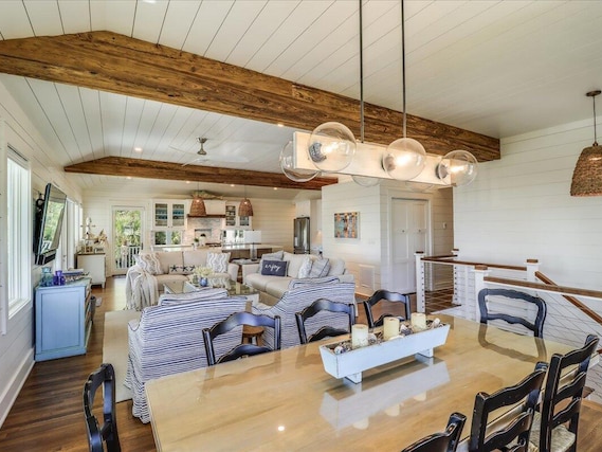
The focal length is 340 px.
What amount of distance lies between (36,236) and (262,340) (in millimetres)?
2819

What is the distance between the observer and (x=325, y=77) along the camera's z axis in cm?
306

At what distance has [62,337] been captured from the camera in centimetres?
394

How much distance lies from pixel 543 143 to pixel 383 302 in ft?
12.4

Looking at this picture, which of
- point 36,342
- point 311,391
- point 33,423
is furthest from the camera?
point 36,342

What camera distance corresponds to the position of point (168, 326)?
2.67 m

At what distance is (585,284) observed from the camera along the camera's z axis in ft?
14.3

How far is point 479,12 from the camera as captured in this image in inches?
82.8

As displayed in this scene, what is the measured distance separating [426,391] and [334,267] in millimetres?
3845

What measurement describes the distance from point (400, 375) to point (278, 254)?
5.43 meters

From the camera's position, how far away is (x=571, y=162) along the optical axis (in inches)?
177

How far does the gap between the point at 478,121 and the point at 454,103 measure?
0.93 m

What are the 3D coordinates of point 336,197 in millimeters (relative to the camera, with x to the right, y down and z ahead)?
(871, -682, 8045)

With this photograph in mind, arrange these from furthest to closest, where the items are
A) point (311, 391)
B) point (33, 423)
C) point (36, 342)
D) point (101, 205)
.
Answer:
point (101, 205) > point (36, 342) > point (33, 423) > point (311, 391)

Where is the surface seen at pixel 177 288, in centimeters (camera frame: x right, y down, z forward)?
(-230, 117, 638)

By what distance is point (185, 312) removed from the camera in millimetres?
2740

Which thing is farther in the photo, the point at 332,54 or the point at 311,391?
the point at 332,54

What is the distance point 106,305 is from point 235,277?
8.09ft

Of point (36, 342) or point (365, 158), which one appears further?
point (36, 342)

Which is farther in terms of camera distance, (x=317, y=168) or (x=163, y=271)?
(x=163, y=271)

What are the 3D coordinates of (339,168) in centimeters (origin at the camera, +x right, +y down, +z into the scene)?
(25, -37, 215)

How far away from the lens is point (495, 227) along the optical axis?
537cm

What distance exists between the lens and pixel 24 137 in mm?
3528
